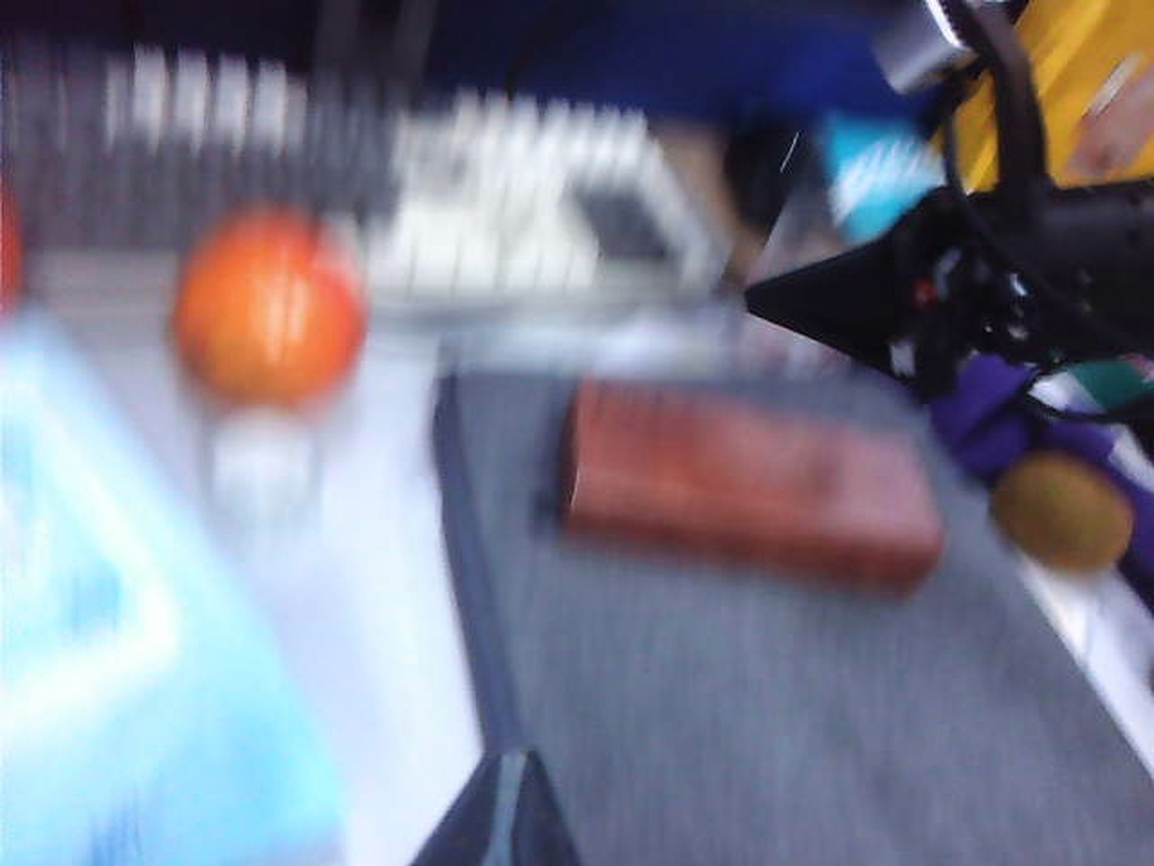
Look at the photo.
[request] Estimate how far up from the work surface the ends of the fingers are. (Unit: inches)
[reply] 8 inches
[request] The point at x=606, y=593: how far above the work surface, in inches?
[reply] 1 inch
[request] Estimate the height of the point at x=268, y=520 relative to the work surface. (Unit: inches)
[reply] 0 inches
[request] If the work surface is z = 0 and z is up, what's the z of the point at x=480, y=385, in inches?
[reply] 1 inch
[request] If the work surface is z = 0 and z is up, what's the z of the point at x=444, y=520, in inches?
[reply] 0 inches
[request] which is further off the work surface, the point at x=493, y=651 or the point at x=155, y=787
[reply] the point at x=155, y=787
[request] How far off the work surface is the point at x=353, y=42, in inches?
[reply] 3 inches
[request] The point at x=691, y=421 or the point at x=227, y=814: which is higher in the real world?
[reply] the point at x=691, y=421
